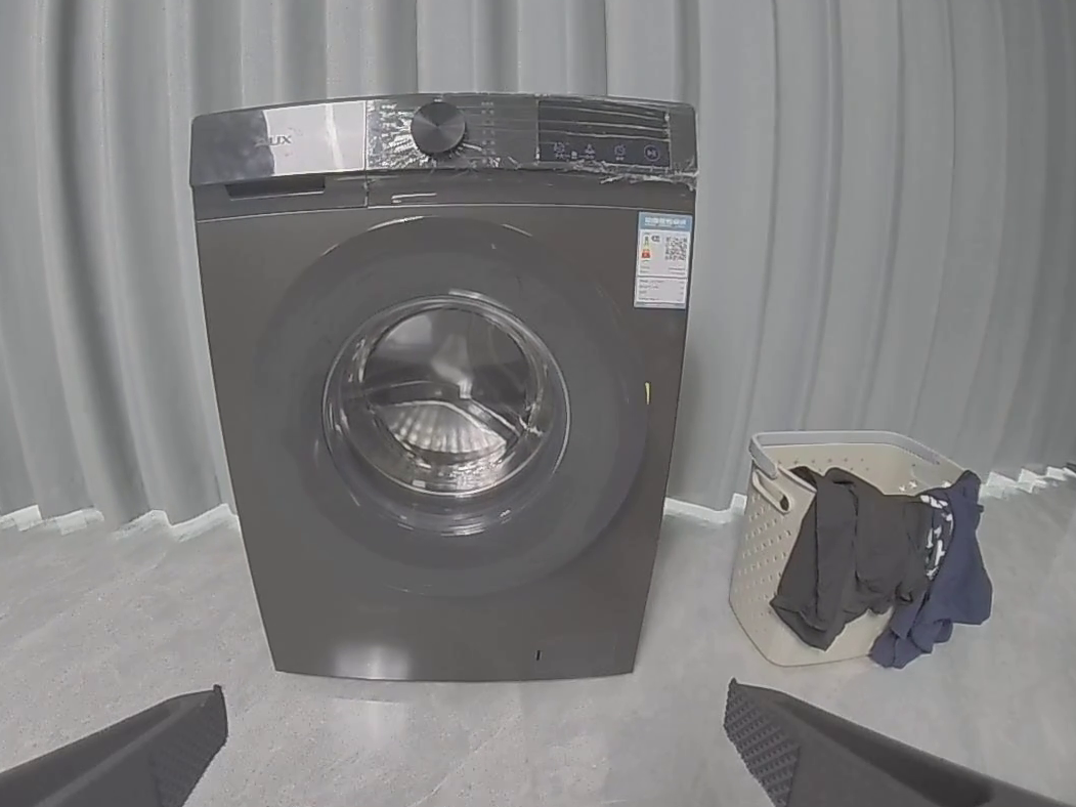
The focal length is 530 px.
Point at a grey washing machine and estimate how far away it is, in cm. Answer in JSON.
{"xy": [447, 290], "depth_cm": 57.5}
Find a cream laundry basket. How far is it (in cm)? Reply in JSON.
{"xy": [898, 464], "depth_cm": 87.4}
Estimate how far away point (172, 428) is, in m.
1.209
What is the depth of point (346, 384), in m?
0.646
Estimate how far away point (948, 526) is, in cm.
64.9
